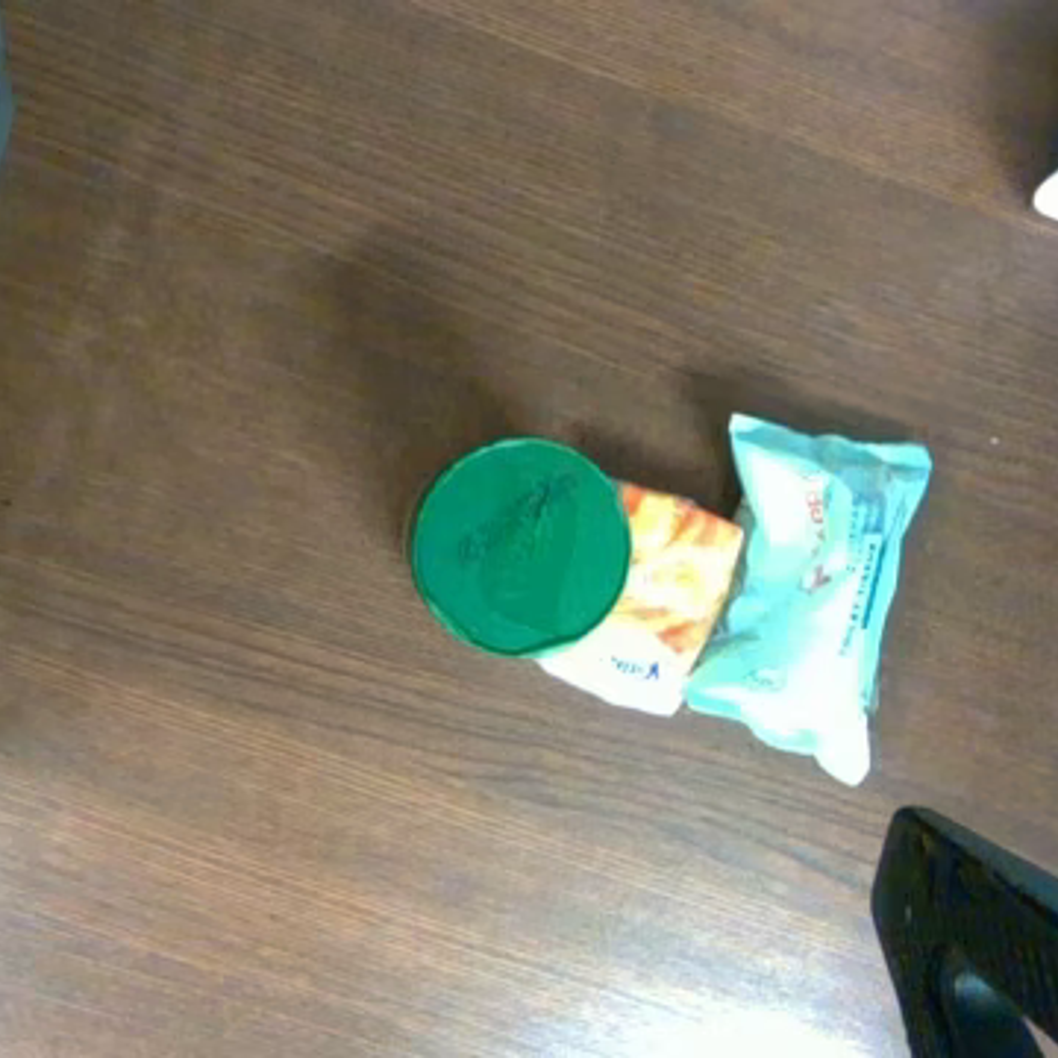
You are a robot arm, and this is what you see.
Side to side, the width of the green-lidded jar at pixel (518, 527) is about 2.6 inches.
